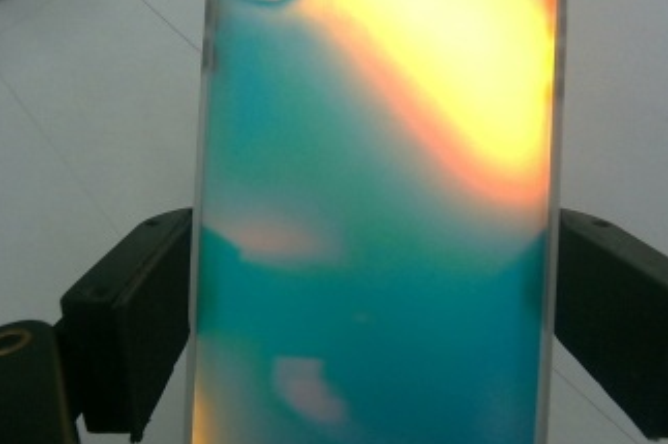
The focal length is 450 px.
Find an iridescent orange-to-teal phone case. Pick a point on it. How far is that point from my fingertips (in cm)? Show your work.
Where the fingertips would meet: pixel (361, 238), depth ≈ 11.2 cm
Iridescent orange-to-teal phone case: pixel (371, 347), depth ≈ 7.9 cm
Forward = object depth − fingertip depth = 7.9 − 11.2 = -3.3 cm
Right of the fingertips ≈ -0.1 cm
Down from the fingertips ≈ 1.7 cm
Straight-line distance = √(forward² + right² + down²) = √((-3.3)² + (-0.1)² + 1.7²) = 3.7 cm
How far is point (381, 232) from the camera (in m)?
0.078
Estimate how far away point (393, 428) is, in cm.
7.9
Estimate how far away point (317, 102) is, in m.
0.078
